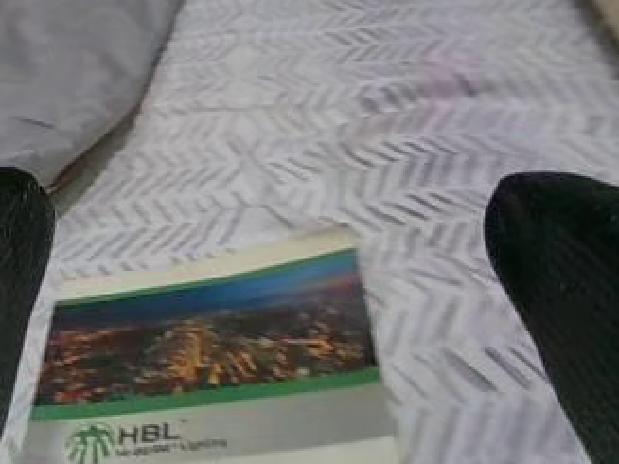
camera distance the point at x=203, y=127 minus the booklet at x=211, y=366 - 7.8 inches
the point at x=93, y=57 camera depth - 28.8 inches
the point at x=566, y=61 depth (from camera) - 25.3 inches
